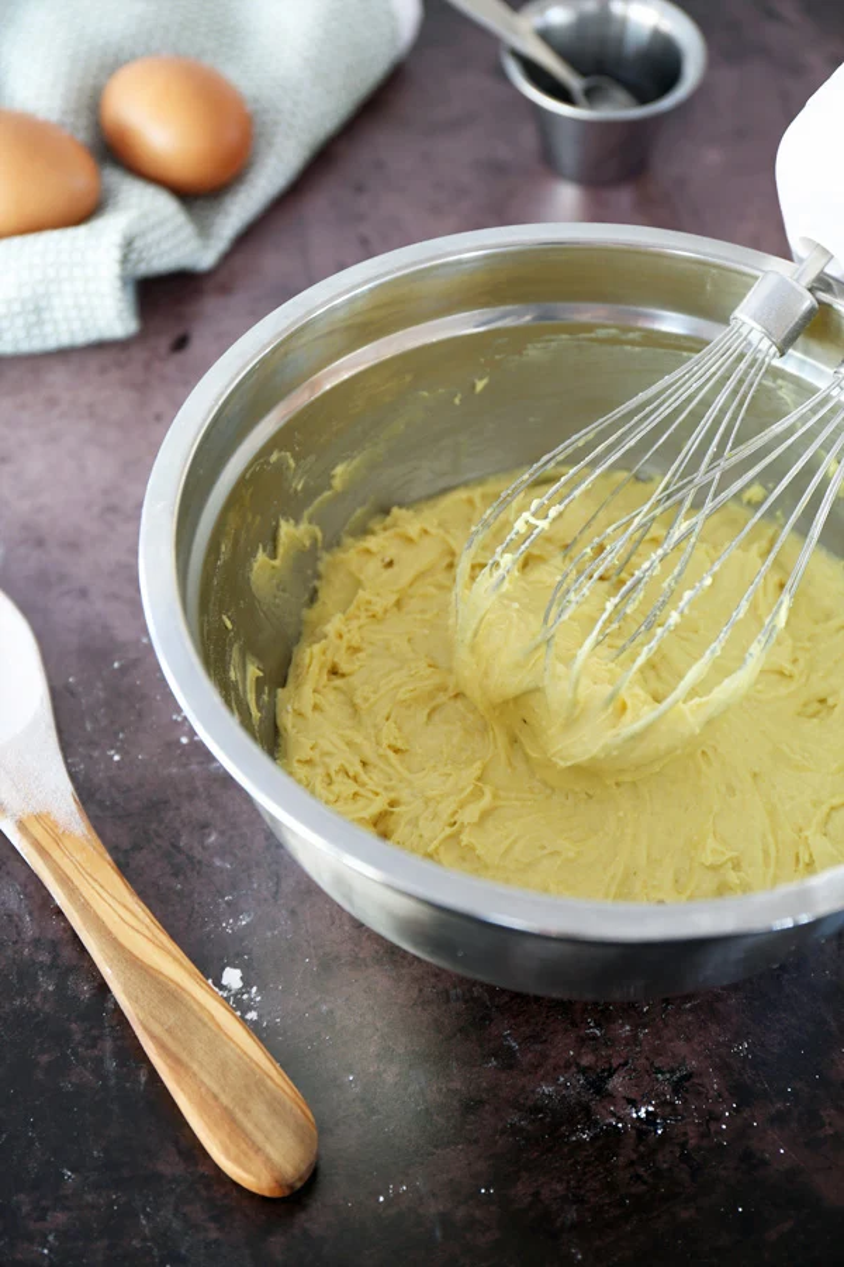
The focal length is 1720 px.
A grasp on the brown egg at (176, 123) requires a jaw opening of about 46 mm.
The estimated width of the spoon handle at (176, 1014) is 24 mm.
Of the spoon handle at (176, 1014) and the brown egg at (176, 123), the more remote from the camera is the brown egg.
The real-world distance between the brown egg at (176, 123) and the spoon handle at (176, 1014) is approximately 321 mm.
